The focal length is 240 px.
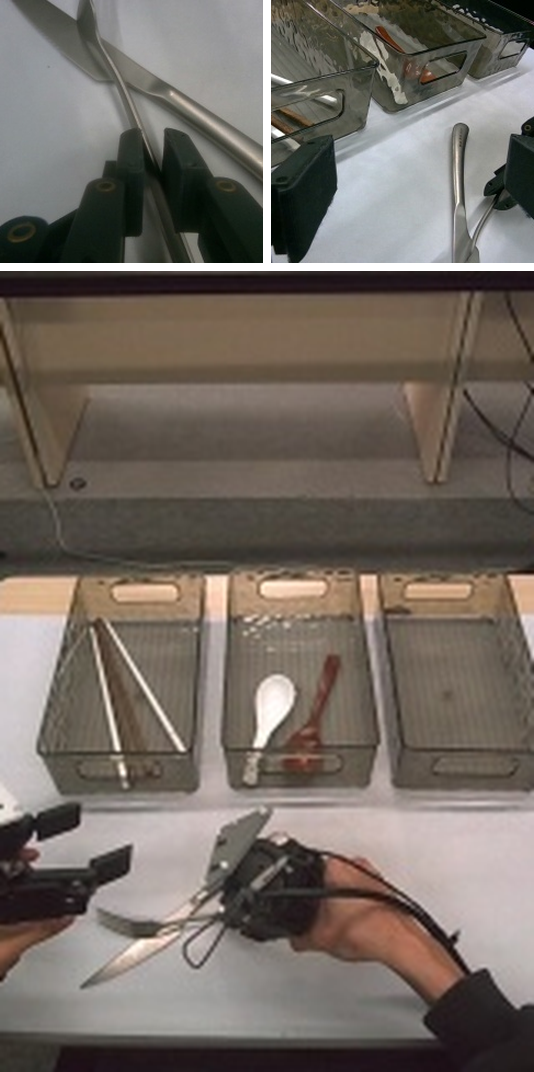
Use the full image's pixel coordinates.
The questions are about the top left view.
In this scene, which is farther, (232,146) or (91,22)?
(91,22)

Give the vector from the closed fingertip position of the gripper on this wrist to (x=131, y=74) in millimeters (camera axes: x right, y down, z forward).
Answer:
(-9, -37, 14)

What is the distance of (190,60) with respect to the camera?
0.430 ft

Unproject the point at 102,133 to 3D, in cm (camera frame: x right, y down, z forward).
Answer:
(-1.4, 0.1, 11.8)

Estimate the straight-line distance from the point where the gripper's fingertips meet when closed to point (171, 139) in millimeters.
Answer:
27

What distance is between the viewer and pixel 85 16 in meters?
0.13

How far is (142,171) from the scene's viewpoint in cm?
7.1

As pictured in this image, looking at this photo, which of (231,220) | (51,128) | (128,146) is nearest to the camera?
(231,220)

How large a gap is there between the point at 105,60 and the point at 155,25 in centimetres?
3.6

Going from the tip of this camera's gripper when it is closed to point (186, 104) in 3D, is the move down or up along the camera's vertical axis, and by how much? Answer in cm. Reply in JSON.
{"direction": "up", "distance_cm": 2.0}

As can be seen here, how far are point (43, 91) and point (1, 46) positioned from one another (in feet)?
0.12

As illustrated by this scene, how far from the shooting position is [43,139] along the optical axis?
116mm

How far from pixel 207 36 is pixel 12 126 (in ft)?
0.38

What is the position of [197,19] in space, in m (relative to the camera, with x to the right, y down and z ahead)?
(0.039, -0.065, 0.138)

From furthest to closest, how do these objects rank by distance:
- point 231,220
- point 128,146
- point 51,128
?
point 51,128 > point 128,146 > point 231,220

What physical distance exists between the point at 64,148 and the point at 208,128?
0.225 ft

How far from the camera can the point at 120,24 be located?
0.13 meters

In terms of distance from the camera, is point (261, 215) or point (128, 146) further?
point (128, 146)

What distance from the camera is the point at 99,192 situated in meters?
0.06

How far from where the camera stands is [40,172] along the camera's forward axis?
11.2 cm

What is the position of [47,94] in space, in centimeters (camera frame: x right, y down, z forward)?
(-4.3, -1.9, 12.2)

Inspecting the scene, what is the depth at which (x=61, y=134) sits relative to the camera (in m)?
0.12

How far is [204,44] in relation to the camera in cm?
13.4

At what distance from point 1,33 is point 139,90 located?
0.269 feet

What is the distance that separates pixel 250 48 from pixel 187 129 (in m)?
0.06

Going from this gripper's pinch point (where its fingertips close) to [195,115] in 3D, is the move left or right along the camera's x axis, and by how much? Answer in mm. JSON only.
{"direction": "right", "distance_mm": 22}
